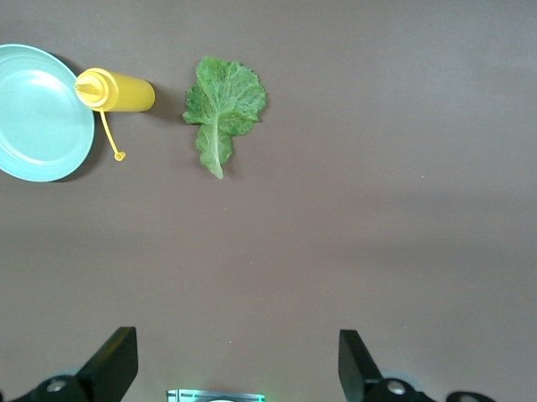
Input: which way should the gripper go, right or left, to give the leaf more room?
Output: right
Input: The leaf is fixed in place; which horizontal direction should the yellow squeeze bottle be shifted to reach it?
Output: right
